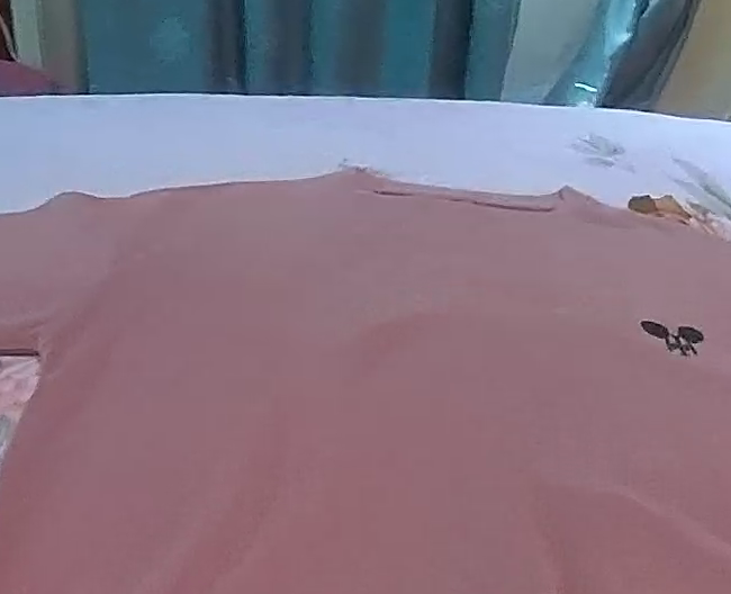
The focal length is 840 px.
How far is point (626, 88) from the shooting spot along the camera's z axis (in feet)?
5.170

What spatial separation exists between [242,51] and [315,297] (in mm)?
1194

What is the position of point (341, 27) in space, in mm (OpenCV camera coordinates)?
(-36, -518, 1556)

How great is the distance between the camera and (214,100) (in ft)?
2.654

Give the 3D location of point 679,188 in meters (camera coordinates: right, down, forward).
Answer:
(0.284, -0.102, 0.716)

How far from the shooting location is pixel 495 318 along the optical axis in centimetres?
51.6

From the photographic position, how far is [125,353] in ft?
1.483

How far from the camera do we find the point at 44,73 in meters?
1.627

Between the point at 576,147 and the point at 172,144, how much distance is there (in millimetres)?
364

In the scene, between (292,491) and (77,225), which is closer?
(292,491)

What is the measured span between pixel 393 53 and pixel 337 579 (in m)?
1.395

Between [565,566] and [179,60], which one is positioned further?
[179,60]

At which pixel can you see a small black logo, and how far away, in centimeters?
[673,339], 51.7 centimeters

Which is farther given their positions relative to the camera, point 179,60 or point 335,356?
point 179,60

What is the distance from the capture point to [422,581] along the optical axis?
1.115 feet

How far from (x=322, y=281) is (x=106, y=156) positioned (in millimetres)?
268

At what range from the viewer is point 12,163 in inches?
26.26

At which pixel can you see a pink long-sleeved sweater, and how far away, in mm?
[384, 451], 407 mm

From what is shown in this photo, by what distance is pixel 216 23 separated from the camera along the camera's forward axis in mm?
1531
